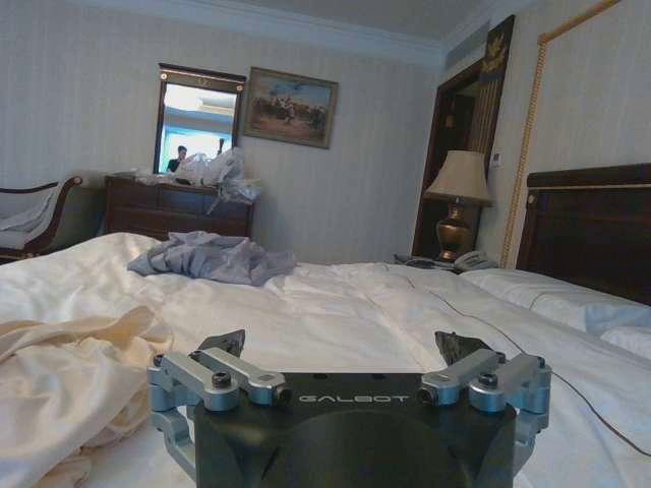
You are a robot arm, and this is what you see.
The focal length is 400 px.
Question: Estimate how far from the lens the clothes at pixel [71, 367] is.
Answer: 0.47 metres

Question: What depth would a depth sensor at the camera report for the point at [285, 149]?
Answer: 3.70 metres

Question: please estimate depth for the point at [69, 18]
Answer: 3.34 metres

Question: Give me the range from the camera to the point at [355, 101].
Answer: 3.72 metres

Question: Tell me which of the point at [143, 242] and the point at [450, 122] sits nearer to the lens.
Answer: the point at [143, 242]

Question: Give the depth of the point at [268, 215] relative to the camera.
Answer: 3.76 metres

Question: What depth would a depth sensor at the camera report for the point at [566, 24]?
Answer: 2.10 metres

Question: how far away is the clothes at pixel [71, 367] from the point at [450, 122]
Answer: 3.80 metres

